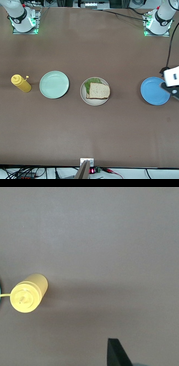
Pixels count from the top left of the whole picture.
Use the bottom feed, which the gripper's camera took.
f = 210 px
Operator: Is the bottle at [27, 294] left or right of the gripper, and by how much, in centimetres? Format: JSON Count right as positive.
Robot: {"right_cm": -5.3}
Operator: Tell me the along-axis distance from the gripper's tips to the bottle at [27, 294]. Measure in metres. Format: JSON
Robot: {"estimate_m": 0.265}
